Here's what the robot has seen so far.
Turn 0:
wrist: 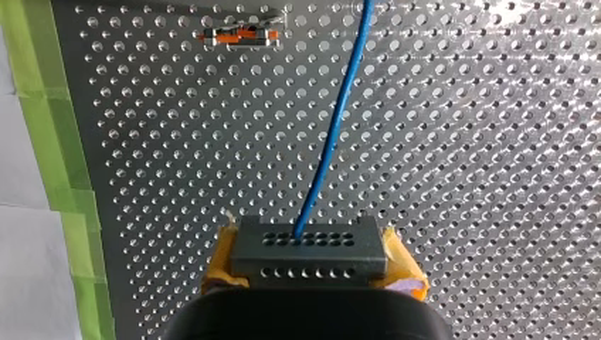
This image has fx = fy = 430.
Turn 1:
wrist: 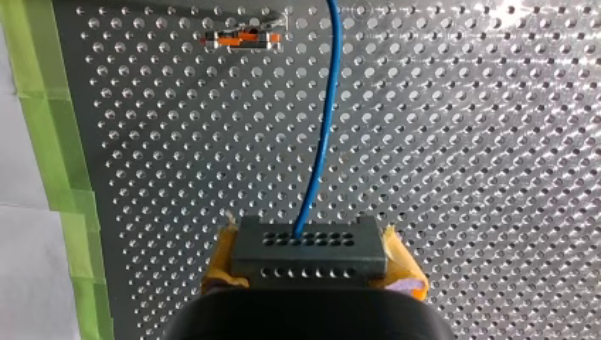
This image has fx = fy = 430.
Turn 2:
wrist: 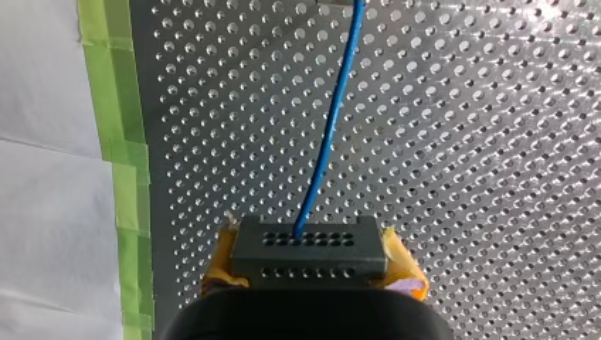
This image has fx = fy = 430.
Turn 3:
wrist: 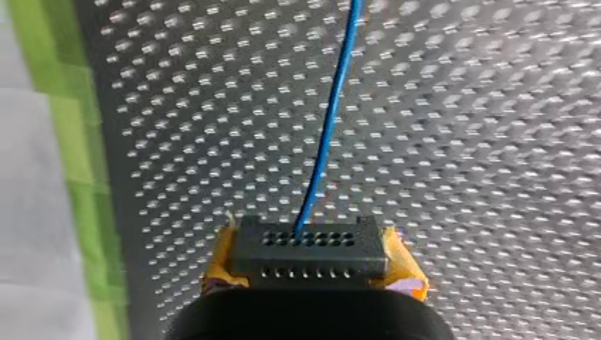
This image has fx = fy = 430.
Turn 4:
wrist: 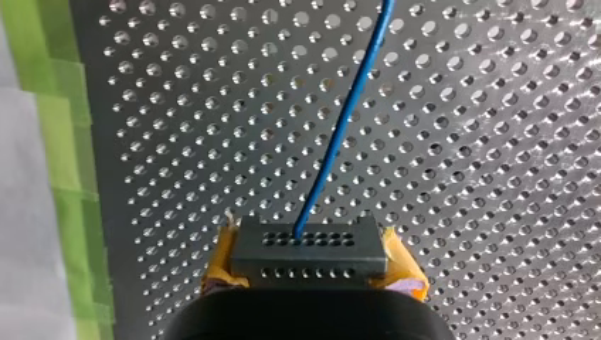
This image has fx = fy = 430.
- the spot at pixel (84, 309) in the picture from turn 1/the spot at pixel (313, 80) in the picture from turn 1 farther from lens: the spot at pixel (84, 309) in the picture from turn 1
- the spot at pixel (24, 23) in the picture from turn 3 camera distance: 0.31m
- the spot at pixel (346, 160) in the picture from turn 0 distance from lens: 0.41m
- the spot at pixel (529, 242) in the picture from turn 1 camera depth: 0.43m
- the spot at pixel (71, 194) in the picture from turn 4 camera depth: 0.35m
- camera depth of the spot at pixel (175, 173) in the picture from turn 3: 0.37m
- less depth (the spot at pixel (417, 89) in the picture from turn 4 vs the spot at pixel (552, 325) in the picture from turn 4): the spot at pixel (417, 89) in the picture from turn 4
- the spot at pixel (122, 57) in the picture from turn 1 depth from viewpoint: 0.38m
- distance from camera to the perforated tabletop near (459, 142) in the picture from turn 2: 0.40m
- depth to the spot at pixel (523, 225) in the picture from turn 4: 0.33m
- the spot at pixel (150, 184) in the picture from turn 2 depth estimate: 0.46m
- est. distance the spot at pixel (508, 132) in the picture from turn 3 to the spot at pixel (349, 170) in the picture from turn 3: 0.12m
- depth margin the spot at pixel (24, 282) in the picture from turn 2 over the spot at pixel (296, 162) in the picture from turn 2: 0.14m
